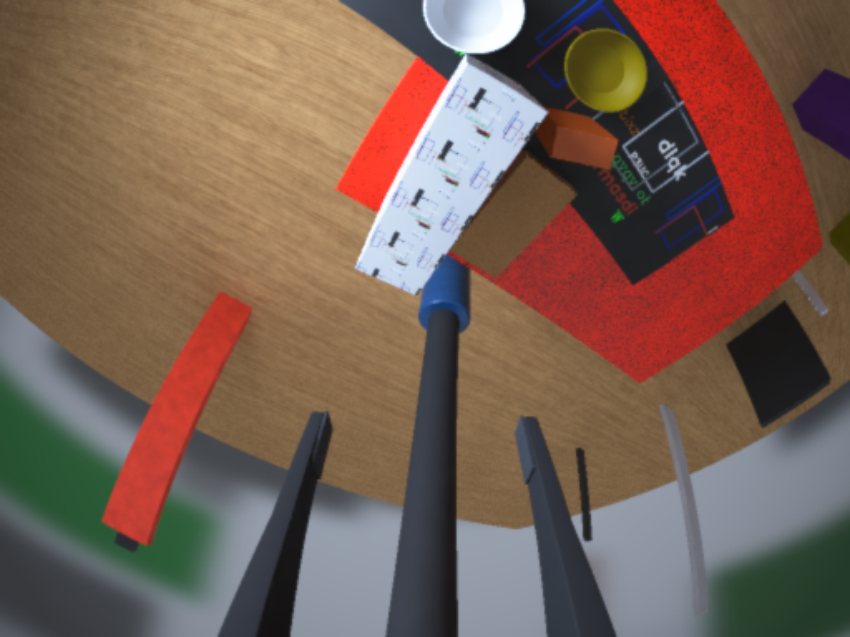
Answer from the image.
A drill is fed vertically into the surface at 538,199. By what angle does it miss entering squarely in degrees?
0

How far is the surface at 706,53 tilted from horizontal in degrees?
0

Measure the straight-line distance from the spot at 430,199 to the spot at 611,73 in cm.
28.2

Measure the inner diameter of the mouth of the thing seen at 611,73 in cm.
9.7

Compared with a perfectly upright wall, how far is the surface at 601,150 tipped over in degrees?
90

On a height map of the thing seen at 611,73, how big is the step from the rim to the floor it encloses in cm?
2.5

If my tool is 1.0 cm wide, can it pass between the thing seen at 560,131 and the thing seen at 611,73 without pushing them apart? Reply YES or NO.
YES.

